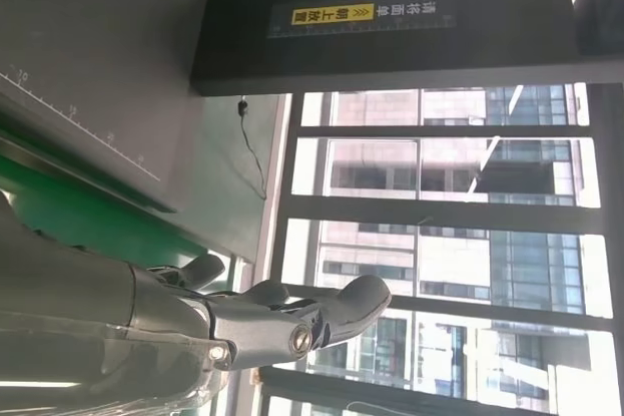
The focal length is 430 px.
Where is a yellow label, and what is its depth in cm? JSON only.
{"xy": [337, 14], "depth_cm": 47.7}
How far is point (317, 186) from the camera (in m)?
3.694
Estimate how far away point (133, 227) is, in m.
0.515
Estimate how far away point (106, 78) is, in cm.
37.0
